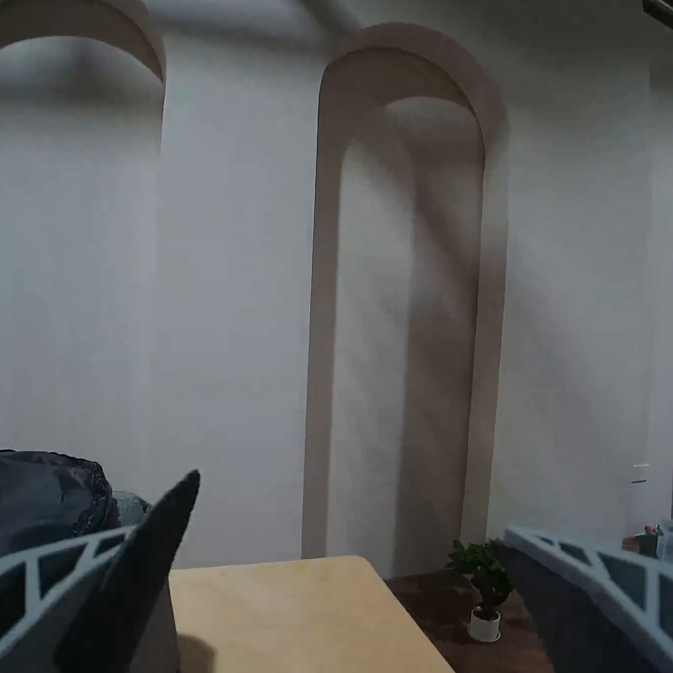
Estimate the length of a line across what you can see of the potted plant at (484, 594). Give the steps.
True span ~ 34.1 cm
Edge pixels: (468, 544), (499, 637)
Span in the image = sqrt((499 - 468)**2 + (637 - 544)**2) = 98 px
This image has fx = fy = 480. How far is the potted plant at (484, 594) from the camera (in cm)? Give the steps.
Distance from the camera = focal length * true span / span in the image = 480 * 34.1 / 98 = 167.0 cm
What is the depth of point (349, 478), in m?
1.933
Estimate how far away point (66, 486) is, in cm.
29.0
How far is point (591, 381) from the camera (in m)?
2.057
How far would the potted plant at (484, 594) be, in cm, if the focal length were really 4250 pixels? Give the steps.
Distance from the camera = focal length * true span / span in the image = 4250 * 34.1 / 98 = 1478.8 cm
